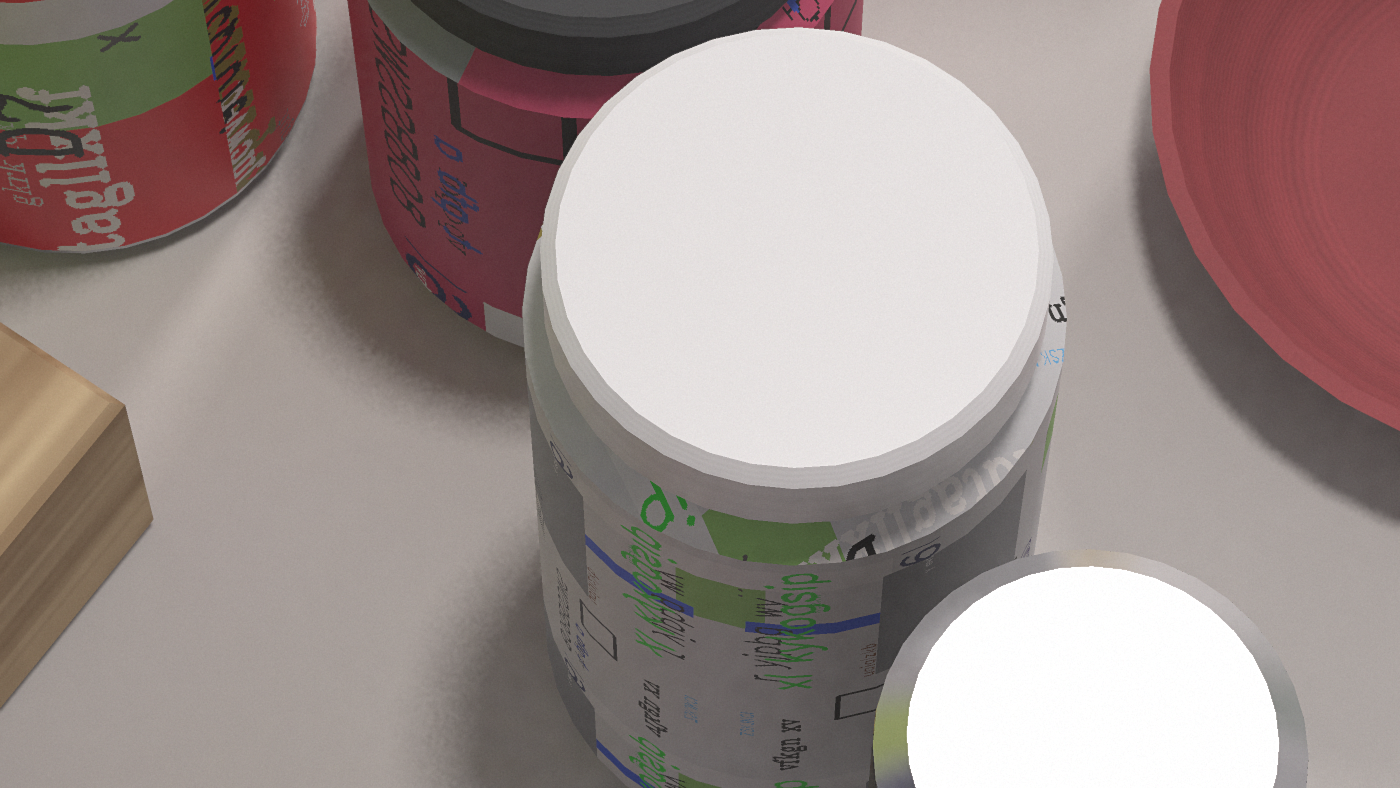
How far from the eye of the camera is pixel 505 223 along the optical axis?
0.745 m

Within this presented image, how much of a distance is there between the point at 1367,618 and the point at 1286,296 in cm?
5.0

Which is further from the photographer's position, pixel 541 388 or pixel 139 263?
pixel 139 263

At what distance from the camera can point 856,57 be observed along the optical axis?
66.2 cm

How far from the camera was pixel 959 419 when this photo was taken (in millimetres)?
641

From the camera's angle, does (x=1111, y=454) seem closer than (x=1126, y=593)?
No

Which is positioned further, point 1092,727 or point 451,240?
point 451,240

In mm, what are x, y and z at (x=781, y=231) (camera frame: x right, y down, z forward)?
(10, -21, 651)

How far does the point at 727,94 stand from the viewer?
65.9cm

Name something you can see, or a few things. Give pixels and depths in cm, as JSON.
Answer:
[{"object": "jar", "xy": [779, 397], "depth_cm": 64.2}]

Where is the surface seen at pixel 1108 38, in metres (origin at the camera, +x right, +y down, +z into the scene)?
(0.065, -0.056, 0.812)

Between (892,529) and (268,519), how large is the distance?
0.153m

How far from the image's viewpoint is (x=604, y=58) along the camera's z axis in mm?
699

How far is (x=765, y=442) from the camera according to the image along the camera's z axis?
0.639 metres

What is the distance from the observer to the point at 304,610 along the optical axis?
2.530 ft

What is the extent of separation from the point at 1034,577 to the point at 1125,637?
0.013 meters

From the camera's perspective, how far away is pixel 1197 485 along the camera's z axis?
2.557 ft

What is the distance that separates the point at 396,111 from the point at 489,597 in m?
0.080
